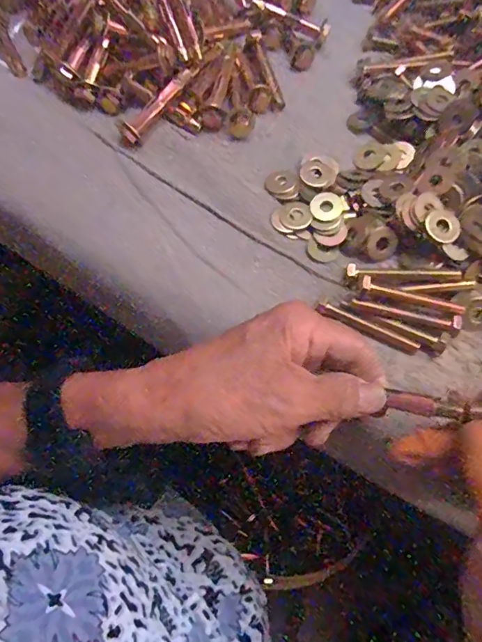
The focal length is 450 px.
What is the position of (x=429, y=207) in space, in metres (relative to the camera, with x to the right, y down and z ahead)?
(0.111, -0.067, 0.265)

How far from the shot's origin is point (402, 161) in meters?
0.306

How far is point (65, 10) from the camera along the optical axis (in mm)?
310

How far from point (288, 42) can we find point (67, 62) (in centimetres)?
16.5

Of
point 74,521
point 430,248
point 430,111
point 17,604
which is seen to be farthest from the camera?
point 430,111

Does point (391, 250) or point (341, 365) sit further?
point (391, 250)

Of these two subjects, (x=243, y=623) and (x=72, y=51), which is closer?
(x=243, y=623)

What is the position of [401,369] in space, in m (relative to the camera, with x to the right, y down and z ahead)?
(0.094, 0.028, 0.263)

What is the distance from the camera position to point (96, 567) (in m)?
0.215

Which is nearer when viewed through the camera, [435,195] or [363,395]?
[363,395]

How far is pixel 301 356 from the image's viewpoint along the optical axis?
211mm

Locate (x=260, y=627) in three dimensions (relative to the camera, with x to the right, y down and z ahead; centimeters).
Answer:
(1.2, 19.1, 28.1)

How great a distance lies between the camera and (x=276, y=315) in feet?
0.699

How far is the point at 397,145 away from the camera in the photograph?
309 millimetres

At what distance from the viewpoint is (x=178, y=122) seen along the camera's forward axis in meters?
0.315

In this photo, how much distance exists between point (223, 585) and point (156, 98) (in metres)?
0.326

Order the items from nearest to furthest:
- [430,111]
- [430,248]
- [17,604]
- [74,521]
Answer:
[17,604] → [74,521] → [430,248] → [430,111]

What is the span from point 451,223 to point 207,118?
0.178 metres

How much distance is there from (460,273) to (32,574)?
0.269 m

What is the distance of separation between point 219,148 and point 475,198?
16.9cm

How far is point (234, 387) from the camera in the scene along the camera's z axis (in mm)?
198

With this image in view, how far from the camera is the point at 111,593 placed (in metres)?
0.211

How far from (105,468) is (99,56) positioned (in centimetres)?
28.0
